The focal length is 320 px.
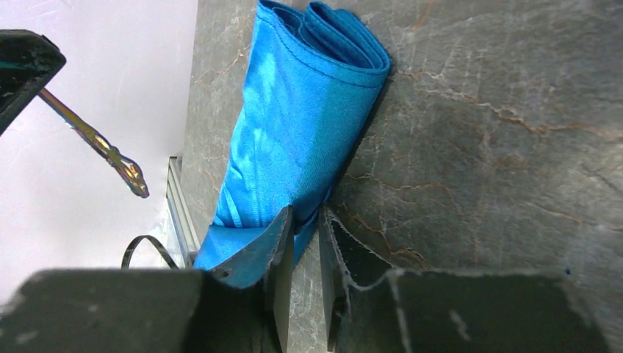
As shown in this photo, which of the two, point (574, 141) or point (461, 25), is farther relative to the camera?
point (461, 25)

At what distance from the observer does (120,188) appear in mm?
516

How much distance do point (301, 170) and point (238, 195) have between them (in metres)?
0.09

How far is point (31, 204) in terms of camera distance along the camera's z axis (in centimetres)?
46.3

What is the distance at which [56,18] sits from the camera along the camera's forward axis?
37.6 cm

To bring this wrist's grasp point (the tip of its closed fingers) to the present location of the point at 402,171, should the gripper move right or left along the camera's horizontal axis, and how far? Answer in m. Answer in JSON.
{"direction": "right", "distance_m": 0.035}

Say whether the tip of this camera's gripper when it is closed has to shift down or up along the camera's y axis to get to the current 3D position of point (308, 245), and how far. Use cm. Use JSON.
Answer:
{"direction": "down", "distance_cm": 2.0}

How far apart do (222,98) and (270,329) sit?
0.26 m

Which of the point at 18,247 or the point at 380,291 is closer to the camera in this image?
the point at 380,291

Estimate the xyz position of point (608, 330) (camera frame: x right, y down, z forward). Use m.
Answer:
(0.064, 0.033, 0.068)

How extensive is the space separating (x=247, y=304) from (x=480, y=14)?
0.321 ft

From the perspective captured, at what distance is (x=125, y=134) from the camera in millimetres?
478

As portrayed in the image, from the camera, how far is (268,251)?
92 millimetres

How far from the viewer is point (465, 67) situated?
9.4 centimetres

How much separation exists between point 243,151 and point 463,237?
0.446ft

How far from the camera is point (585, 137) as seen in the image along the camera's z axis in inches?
2.78

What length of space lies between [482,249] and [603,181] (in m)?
0.03

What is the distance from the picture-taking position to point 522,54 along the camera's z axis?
0.08 metres

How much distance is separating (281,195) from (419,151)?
0.236 feet

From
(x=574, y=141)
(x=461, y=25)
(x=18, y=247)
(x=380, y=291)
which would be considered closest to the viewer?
(x=380, y=291)

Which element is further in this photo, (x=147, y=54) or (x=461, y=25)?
(x=147, y=54)

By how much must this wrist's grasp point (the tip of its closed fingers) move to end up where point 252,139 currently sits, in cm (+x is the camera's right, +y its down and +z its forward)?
(-3.2, -3.9, 3.5)

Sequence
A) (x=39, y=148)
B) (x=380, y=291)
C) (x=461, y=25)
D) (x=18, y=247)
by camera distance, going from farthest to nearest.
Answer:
(x=18, y=247)
(x=39, y=148)
(x=461, y=25)
(x=380, y=291)

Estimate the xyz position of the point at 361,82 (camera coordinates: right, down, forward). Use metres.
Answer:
(0.018, -0.034, 0.112)

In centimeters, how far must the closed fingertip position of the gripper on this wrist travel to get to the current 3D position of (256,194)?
5.2

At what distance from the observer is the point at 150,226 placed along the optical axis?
1.895 feet

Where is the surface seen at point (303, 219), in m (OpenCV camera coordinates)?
(-0.003, 0.020, 0.148)
